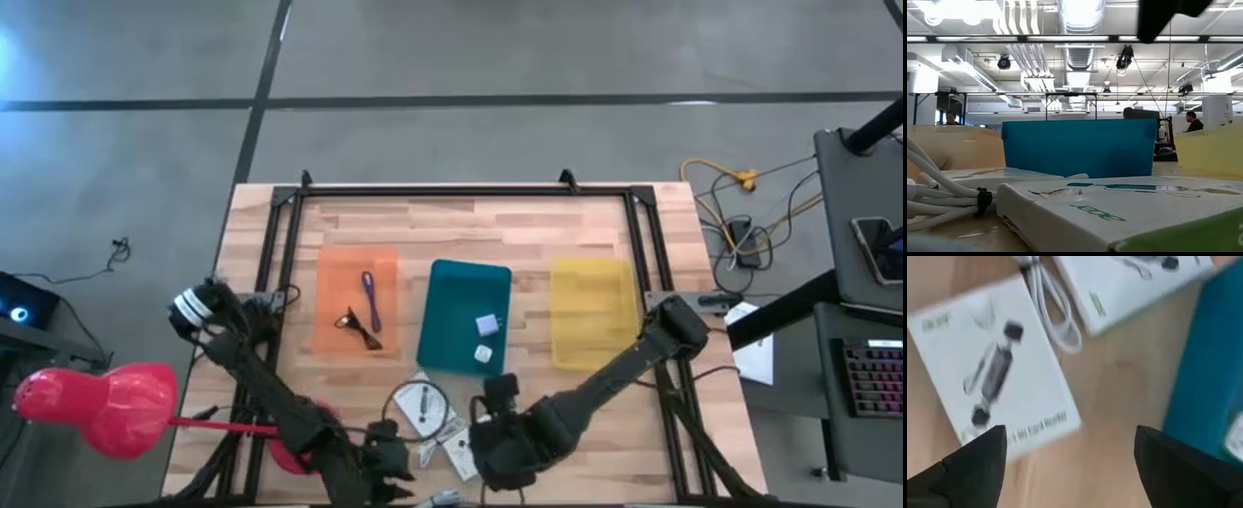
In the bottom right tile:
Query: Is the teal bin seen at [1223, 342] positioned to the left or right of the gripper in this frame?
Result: right
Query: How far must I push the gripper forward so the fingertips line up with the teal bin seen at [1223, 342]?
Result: 99 millimeters
